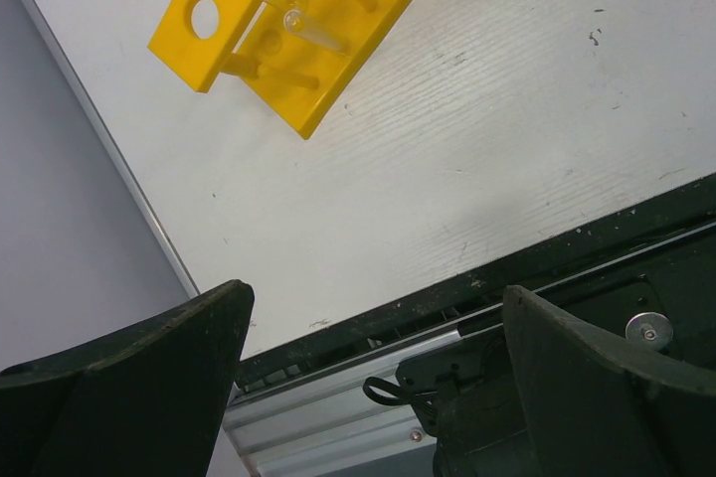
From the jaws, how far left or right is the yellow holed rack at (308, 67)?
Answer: Left 0.054m
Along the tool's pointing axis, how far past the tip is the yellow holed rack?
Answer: 0.206m
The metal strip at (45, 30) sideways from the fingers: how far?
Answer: Left 0.307m
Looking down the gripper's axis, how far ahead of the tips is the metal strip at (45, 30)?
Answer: 0.304m
